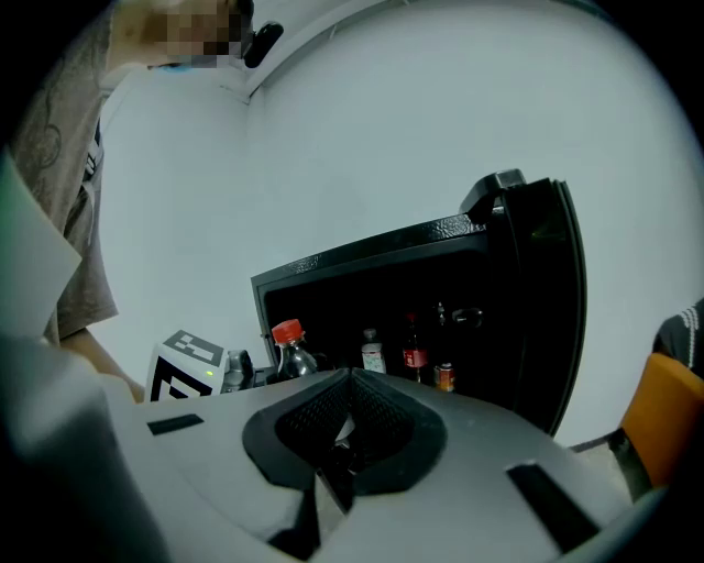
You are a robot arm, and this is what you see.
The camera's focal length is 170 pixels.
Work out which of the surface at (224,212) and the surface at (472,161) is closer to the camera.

The surface at (472,161), by the look of it.

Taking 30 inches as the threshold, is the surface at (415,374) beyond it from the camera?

no

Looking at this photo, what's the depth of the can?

12.8 inches, roughly.

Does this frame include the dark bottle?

yes

